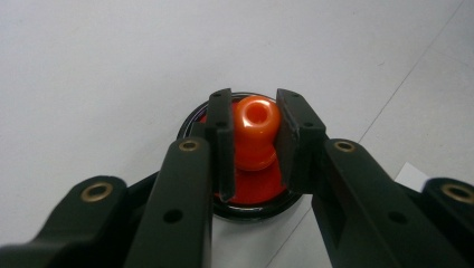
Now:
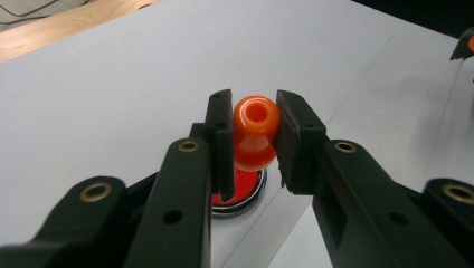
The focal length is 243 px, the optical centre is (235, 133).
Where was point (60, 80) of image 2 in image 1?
[24, 15]
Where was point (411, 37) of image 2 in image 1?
out of view
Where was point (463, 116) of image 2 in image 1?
out of view
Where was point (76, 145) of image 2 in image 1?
[38, 104]
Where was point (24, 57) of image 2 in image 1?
out of view
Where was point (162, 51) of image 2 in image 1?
out of view
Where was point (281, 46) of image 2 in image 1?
out of view
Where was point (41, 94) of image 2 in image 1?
out of view
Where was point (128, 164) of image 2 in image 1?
[107, 133]
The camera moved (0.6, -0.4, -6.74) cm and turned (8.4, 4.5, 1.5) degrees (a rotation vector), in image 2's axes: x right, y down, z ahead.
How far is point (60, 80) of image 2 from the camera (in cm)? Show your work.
Match in image 1: (24, 15)
Lens distortion: small
Corrected for the turn = (24, 15) rotated by (-8.4, -4.5, -1.5) degrees = (-1, 55)
Parallax in x = -1 - 60 = -61 px
Pixels from centre = -1 - 235 = -236 px
Depth = (focal length * move right - pixels from centre * move ahead) / parallax = (243 * 0.6 - (-236) * (-6.74)) / (-61) = (145.8 - 1590.64) / (-61) = -1444.84 / (-61) = 23.7 cm
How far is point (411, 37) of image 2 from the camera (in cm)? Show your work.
Match in image 1: out of view, so can't triangulate
Depth ≈ 35.8 cm
